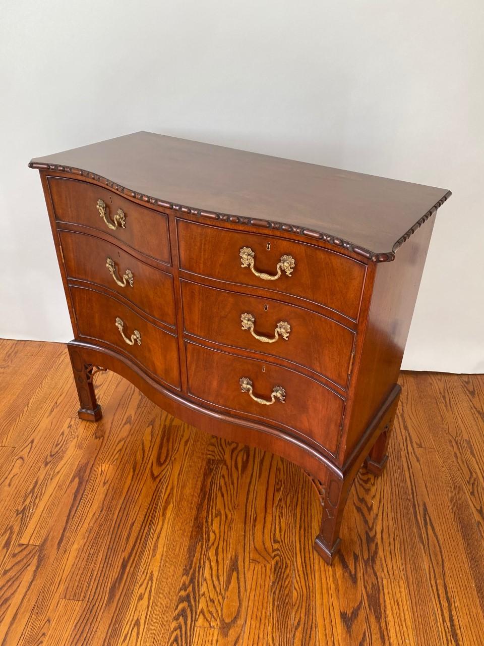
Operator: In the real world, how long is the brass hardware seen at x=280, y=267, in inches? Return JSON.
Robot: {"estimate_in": 5.0}
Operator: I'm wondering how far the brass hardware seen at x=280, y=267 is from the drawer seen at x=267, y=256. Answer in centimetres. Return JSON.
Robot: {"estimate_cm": 4.3}
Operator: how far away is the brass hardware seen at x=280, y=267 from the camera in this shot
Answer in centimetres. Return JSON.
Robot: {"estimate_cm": 172.8}
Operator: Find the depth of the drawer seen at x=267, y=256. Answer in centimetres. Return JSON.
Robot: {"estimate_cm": 174.3}
